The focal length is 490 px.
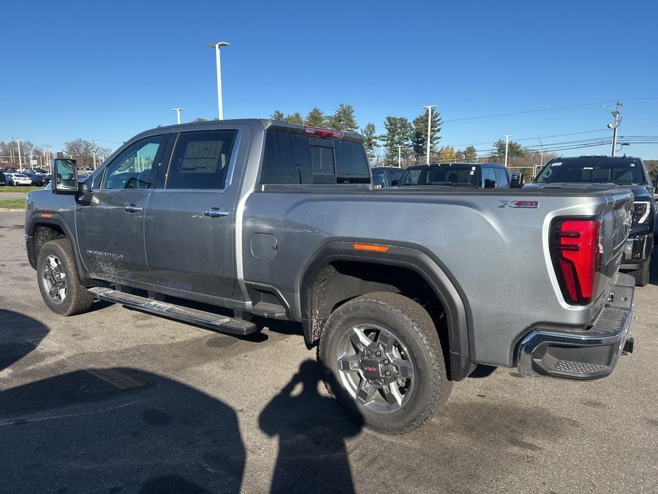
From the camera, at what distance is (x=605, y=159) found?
28.9ft

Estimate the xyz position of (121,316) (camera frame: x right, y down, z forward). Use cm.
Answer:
(-250, 83, 585)

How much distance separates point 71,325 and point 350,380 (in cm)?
371

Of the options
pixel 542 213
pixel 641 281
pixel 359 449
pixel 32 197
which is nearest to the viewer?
pixel 542 213

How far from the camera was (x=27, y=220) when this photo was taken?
593 centimetres

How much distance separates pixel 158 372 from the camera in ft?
13.8

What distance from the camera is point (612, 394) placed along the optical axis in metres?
3.79

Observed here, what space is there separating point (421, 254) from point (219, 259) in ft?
5.88

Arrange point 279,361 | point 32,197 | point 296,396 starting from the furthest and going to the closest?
point 32,197
point 279,361
point 296,396

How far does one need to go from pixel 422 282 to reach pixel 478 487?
49.4 inches

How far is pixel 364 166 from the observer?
18.2 feet

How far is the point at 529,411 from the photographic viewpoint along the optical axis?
3.54 m

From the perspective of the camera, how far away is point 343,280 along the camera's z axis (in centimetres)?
357

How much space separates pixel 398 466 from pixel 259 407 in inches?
45.9

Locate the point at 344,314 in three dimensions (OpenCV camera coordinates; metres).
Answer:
(0.10, 0.45, 3.27)

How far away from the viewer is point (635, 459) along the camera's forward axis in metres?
2.90

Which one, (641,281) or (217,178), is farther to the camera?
(641,281)

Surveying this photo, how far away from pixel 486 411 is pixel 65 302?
15.6 feet

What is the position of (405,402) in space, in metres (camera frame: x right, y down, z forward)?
(0.49, 0.99, 3.08)

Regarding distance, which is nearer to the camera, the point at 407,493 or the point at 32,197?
the point at 407,493

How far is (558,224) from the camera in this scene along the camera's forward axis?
2475 millimetres

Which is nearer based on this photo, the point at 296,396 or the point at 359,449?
the point at 359,449

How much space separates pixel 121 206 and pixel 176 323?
1.57 metres
